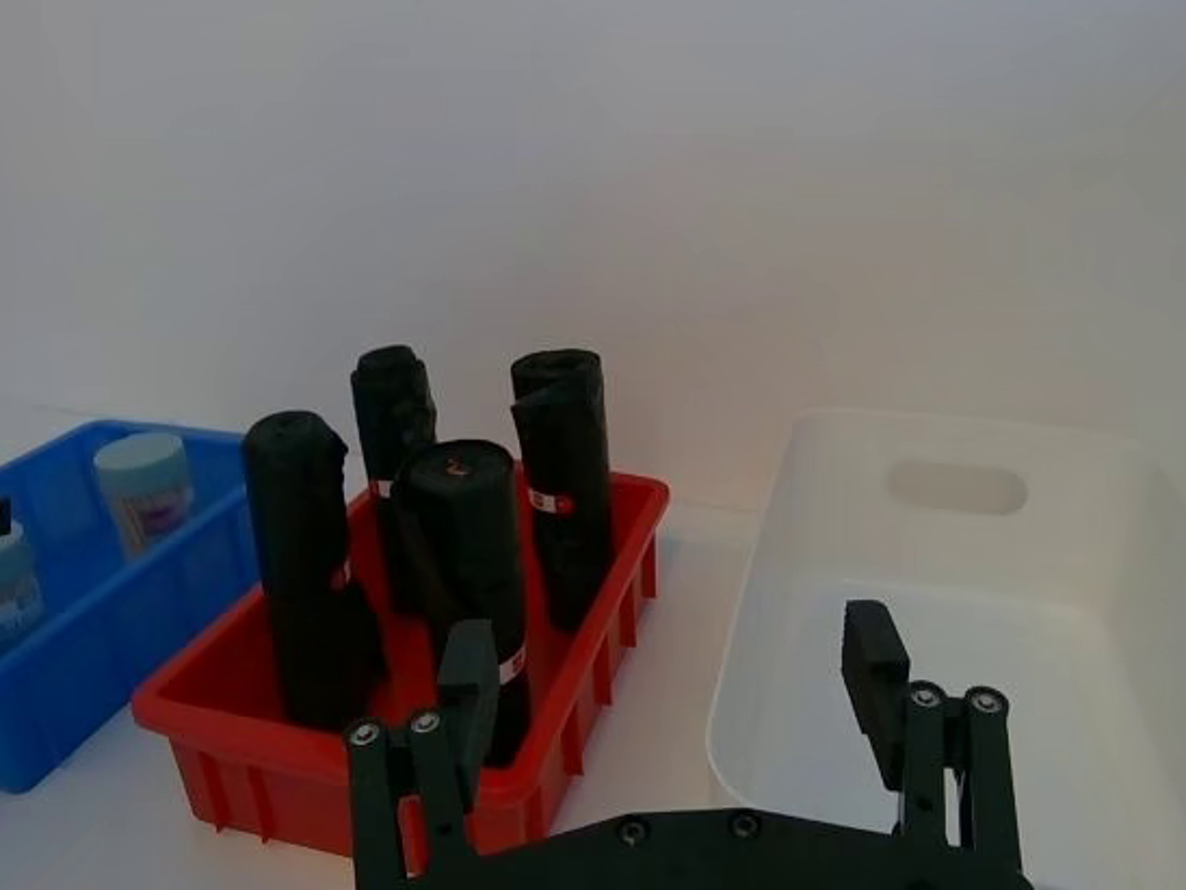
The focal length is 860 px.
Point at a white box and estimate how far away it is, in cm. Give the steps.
Pixel: (1039, 564)
Opposite edges: (1021, 827), (1113, 439)
Size in the image = √((1113 − 1021)² + (827 − 439)²) = 399 px
True size ≈ 20.6 cm
Depth = focal length × true size / size in the image = 860 × 20.6 / 399 = 44.4 cm
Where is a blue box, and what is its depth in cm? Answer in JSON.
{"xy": [117, 618], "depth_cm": 42.5}
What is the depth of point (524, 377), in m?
0.43
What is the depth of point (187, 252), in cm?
66.7
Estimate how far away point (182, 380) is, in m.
0.72
